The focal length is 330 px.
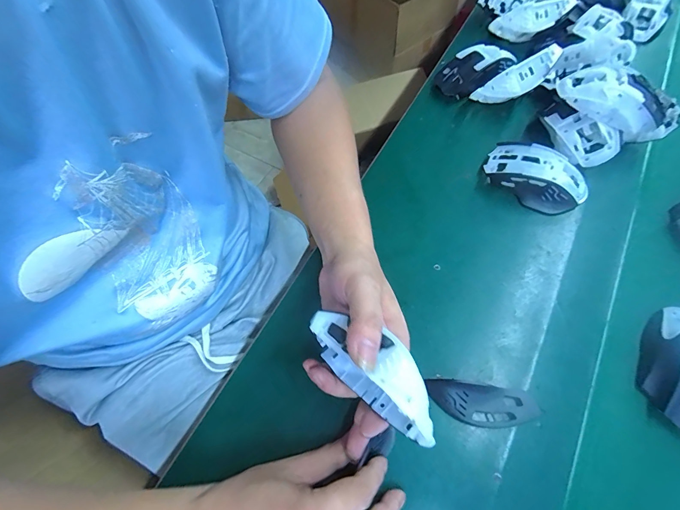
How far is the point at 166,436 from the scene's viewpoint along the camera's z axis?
357mm

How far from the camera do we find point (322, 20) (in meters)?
0.334

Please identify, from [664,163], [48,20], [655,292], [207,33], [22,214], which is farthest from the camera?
[664,163]

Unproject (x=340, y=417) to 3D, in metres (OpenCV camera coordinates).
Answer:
(0.001, 0.147, 0.302)

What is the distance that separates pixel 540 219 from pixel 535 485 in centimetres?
26.5

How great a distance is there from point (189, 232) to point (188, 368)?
0.528 ft

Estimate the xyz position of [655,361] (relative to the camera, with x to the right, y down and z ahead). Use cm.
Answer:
(29.5, 10.0, 31.1)

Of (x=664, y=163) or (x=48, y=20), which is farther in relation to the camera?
(x=664, y=163)

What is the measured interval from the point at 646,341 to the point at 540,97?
1.069 feet

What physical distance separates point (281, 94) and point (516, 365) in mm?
345

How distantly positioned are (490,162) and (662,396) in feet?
0.932

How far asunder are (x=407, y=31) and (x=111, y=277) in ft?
5.076

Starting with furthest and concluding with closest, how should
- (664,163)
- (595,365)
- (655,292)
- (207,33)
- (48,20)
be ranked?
(664,163), (655,292), (595,365), (207,33), (48,20)

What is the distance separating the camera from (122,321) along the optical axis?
1.066 feet

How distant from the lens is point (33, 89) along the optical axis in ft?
0.585

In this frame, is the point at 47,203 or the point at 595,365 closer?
the point at 47,203

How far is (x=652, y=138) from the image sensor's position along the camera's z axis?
390 mm

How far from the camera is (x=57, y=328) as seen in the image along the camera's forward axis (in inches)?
11.59

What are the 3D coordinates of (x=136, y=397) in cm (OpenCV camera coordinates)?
(-22.6, 15.8, 37.1)

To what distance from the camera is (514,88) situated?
1.392 ft

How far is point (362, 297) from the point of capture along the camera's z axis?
0.759ft

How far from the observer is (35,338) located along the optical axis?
0.287 meters

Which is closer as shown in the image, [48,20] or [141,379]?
[48,20]
